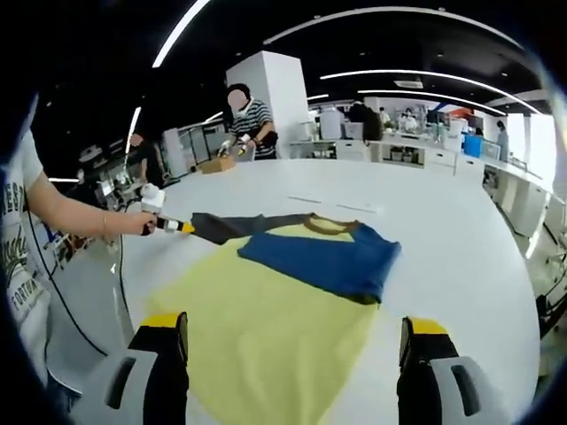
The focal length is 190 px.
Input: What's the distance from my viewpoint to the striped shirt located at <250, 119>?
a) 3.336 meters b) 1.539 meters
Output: b
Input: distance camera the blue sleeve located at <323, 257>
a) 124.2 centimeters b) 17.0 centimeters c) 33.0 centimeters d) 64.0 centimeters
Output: c
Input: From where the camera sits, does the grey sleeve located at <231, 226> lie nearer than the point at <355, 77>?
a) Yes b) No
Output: a
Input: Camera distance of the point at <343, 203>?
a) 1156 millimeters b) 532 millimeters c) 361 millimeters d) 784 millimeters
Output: b
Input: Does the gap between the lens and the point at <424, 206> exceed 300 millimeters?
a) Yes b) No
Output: a
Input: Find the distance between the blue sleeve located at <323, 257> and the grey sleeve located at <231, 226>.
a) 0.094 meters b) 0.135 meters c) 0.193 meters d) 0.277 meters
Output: d
